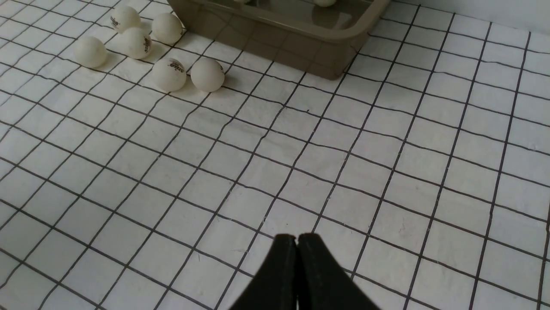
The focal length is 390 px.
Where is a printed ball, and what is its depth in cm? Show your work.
Location: (88, 48)
Edges: (73, 52), (106, 52)
Size in the image = 106 - 73 = 33 px
Real size ~ 4.3 cm
Depth = focal length * real size / size in the image = 390 * 4.3 / 33 = 50.8 cm
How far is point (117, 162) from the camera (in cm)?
44.4
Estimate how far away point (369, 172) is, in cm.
40.9
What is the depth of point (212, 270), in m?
0.361
